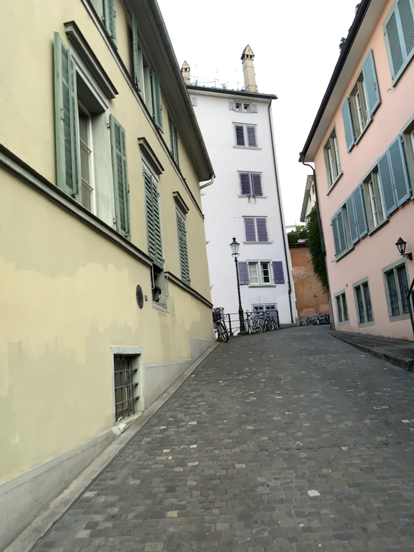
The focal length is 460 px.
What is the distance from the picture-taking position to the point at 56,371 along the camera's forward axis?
3.79 meters

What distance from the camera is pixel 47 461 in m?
3.46

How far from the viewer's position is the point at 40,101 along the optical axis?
13.7 feet

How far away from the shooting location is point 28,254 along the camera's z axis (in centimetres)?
356

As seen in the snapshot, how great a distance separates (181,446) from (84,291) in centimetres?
183

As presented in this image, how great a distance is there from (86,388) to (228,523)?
6.50 ft

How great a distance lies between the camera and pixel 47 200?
403 centimetres

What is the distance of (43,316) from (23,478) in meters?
1.18

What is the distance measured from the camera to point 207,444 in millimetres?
4621

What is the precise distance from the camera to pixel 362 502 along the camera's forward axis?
10.6ft

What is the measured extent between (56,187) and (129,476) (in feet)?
8.64

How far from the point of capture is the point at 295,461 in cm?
402

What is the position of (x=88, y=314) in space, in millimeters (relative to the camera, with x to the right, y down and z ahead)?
(-1207, 408, 4656)

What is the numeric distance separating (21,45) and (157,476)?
12.6 ft

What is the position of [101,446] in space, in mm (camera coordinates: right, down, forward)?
(-1046, 1689, 4527)

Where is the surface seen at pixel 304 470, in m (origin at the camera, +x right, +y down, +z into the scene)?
(0.80, 1.62, 3.82)

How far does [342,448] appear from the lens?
4.27 metres
